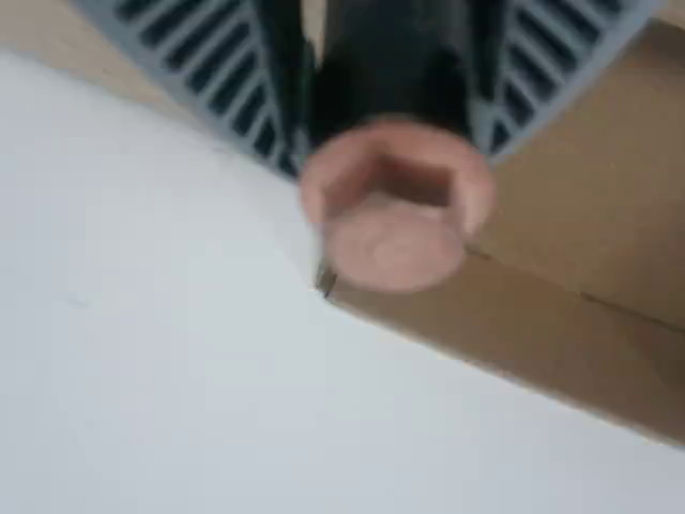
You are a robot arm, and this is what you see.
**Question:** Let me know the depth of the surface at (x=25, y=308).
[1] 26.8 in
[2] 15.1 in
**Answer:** [2] 15.1 in

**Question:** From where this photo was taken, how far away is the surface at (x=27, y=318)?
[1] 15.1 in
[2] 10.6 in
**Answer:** [1] 15.1 in

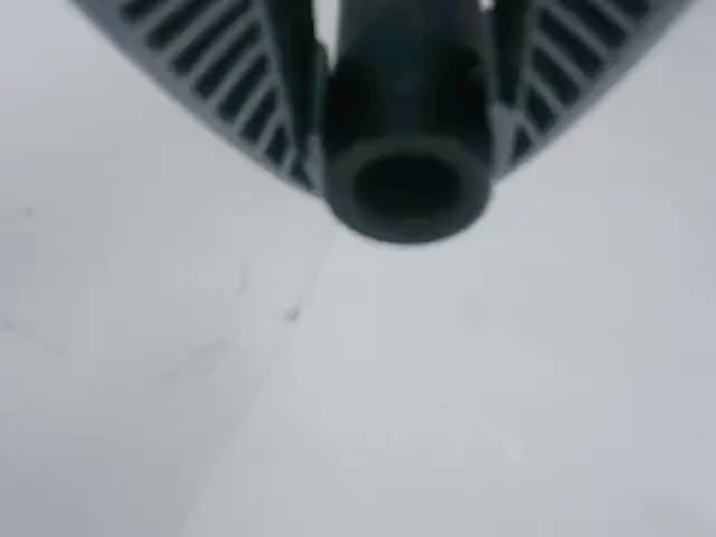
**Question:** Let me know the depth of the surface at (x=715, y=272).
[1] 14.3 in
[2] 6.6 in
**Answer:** [2] 6.6 in

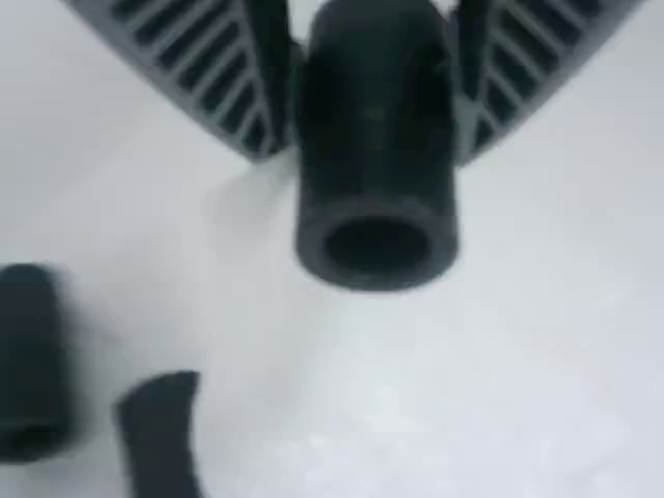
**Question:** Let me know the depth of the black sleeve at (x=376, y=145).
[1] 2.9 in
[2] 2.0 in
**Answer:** [1] 2.9 in

